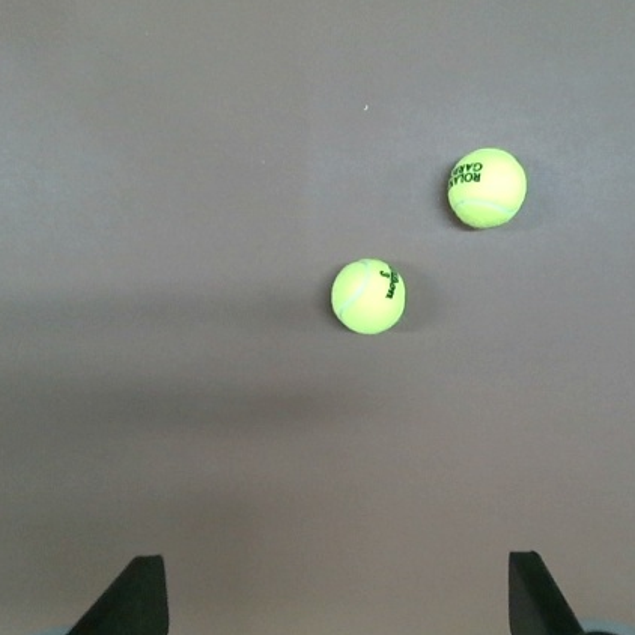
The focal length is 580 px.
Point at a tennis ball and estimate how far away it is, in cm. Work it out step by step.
Position in the image: (488, 179)
Opposite edges: (487, 148), (487, 227)
Size in pixels = 227 − 148 = 79 px
True size ≈ 6.7 cm
Distance from the camera = focal length × true size / size in pixels = 580 × 6.7 / 79 = 49.2 cm
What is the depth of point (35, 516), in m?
0.630
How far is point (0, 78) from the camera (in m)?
0.539
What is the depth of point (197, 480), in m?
0.614
